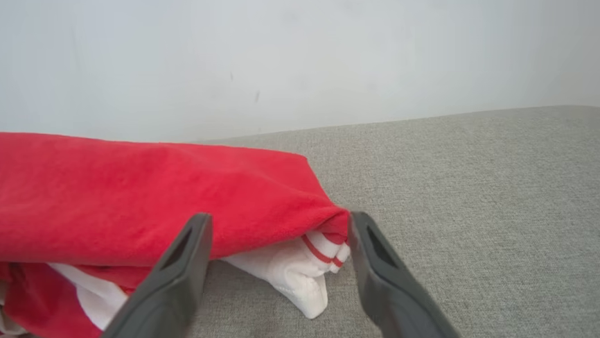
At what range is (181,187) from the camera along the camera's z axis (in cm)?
16.9

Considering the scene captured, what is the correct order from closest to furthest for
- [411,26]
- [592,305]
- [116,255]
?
[116,255] → [592,305] → [411,26]

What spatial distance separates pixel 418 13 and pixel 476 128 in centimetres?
21.1

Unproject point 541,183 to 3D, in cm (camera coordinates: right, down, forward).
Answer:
(17.7, 1.1, 24.9)

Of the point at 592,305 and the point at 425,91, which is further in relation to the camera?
the point at 425,91

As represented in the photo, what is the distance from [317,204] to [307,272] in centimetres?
3.7

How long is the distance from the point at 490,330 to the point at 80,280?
19.4 centimetres

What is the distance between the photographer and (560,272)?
0.596 feet

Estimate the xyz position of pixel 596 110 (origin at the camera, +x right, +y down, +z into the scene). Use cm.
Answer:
(34.1, -6.8, 39.0)

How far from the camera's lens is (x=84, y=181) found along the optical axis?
0.539 feet

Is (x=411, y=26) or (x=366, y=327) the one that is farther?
(x=411, y=26)

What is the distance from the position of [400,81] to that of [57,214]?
0.474 m

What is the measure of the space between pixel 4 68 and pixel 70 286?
0.553 meters

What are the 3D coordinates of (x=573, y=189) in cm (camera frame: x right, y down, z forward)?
(19.5, 1.5, 24.1)

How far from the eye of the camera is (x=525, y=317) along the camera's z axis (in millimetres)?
162

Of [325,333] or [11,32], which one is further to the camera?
[11,32]

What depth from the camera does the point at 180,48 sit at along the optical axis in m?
0.500

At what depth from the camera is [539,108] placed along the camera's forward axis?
40.7 cm

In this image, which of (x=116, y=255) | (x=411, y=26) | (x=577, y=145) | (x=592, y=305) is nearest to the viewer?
(x=116, y=255)

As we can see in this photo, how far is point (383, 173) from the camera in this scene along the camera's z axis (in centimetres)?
27.9

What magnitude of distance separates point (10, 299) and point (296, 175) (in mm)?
158

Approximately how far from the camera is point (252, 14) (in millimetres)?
477

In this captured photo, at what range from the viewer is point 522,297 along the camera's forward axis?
0.171 metres
